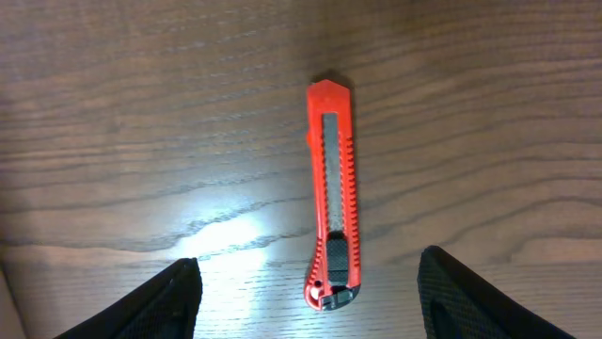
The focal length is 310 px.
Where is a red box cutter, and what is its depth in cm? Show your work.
Pixel: (333, 282)
Edge pixels: (332, 309), (336, 84)
Apparent size = sqrt((336 - 332)^2 + (309 - 84)^2) = 225 px
Physical size: about 14.4 cm
Depth = focal length * physical size / apparent size = 310 * 14.4 / 225 = 19.8 cm
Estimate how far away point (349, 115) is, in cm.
17.1
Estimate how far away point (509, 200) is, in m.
0.18
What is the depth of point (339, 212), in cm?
18.6
